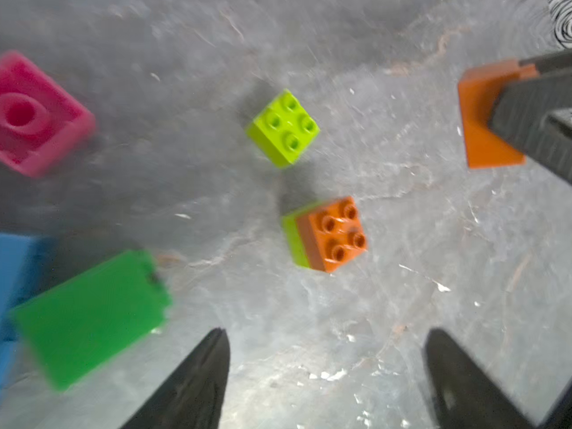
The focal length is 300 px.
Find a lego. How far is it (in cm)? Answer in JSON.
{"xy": [283, 129], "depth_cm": 17.7}
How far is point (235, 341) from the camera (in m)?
0.167
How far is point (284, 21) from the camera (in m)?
0.210
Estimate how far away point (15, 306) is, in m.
0.105
